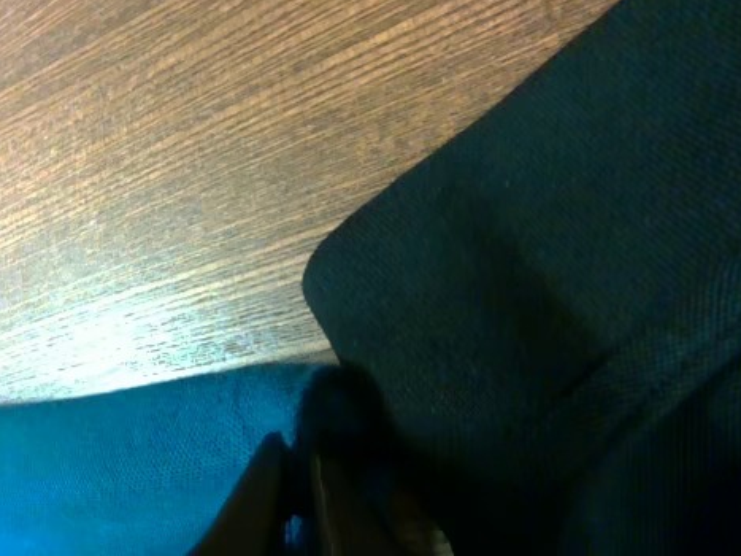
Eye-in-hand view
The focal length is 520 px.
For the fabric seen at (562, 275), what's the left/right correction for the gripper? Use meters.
Looks like 0.051 meters right.

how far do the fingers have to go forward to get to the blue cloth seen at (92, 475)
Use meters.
Something like 0.042 meters.

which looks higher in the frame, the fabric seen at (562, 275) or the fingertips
The fabric seen at (562, 275) is higher in the frame.

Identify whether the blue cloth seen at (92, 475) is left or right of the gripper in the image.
Left, no doubt.

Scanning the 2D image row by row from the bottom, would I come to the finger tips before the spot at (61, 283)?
Yes.

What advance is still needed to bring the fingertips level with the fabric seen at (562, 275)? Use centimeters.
Around 1.7 centimeters forward.

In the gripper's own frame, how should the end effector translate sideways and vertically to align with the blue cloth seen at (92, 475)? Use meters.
It's 0.062 meters left and 0.050 meters down.

